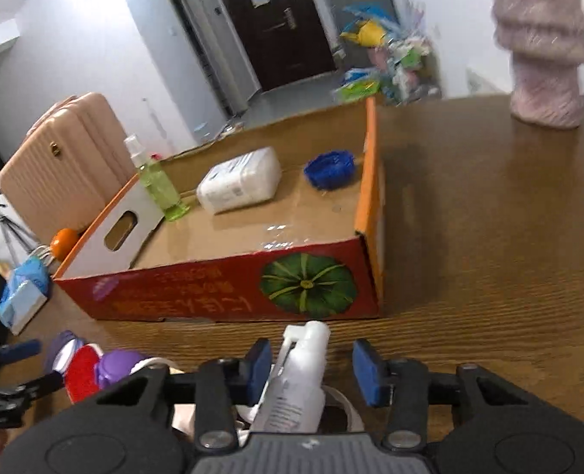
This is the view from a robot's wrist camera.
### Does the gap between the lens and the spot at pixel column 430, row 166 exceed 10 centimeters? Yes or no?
Yes

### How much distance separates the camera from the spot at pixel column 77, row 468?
3.9 centimeters

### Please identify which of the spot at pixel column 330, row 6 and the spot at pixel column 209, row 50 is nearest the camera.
The spot at pixel column 330, row 6

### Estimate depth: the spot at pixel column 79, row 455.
4.3 centimeters

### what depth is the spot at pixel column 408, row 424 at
6.1 centimeters

